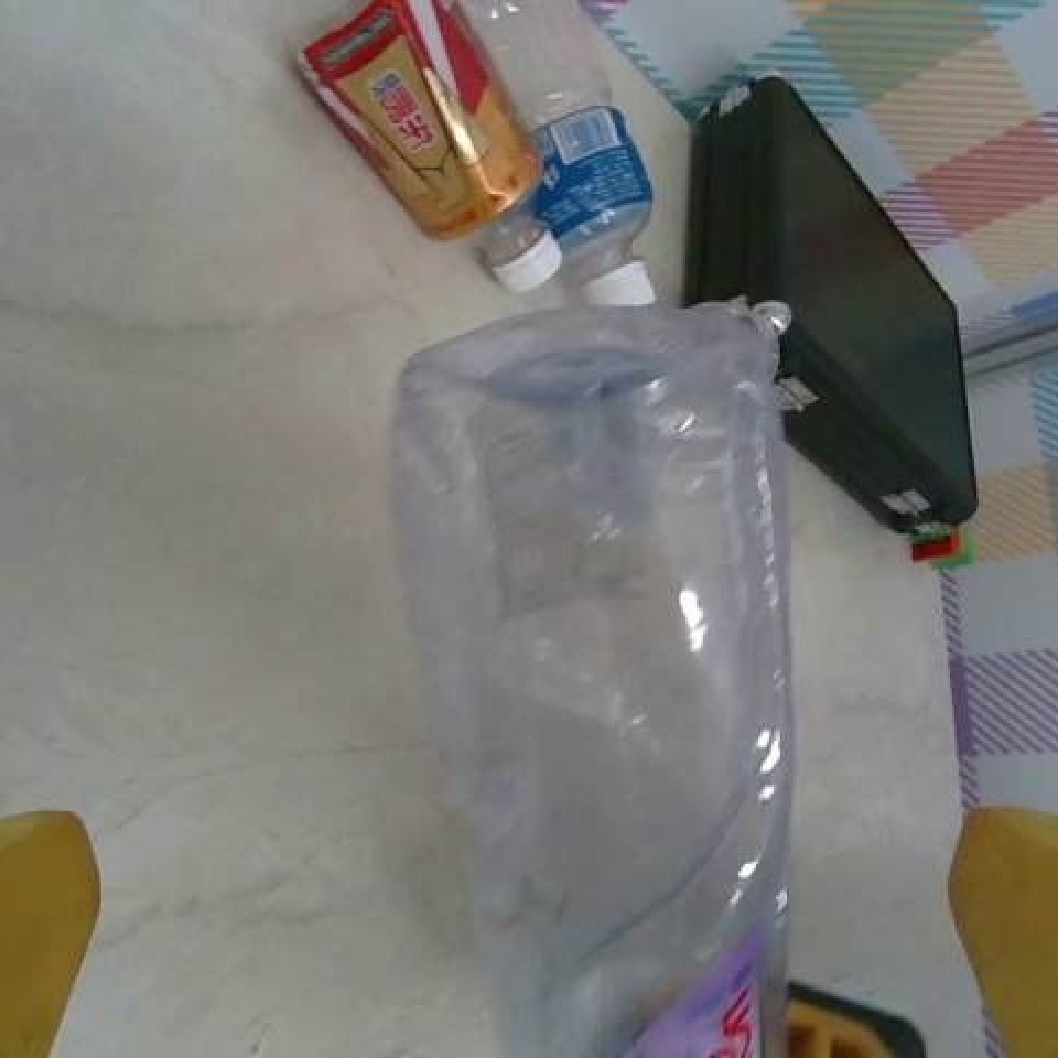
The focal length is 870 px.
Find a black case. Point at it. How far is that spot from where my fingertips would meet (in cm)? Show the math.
Where the fingertips would meet: pixel (521, 859), depth ~ 9.3 cm
Black case: pixel (787, 230), depth ~ 49.4 cm
Ahead = object depth - fingertip depth = 49.4 - 9.3 = 40.1 cm
Right of the fingertips ~ 15.6 cm
Down from the fingertips ~ -20.8 cm
Distance = sqrt(ahead**2 + right**2 + down**2) = sqrt(40.1**2 + 15.6**2 + (-20.8)**2) = 47.8 cm
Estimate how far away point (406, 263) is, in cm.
36.6
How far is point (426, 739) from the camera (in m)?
0.322
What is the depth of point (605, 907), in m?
0.133
